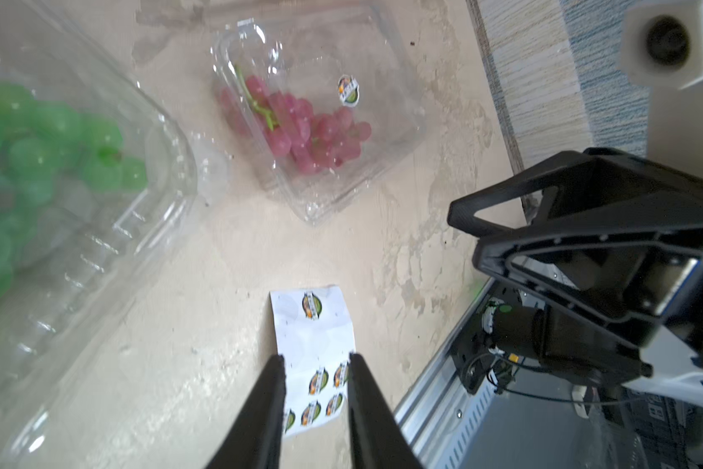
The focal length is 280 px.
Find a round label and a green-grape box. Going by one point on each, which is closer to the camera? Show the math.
Round label: pixel (348, 90), depth: about 21.4 cm
Green-grape box: pixel (40, 140), depth: about 12.9 cm
Comparison: 12.9 < 21.4
Closer to the camera: green-grape box
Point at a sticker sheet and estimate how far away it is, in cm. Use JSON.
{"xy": [312, 323], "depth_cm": 24.4}
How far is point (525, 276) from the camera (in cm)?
13.7
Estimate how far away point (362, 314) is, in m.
0.285
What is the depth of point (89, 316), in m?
0.166
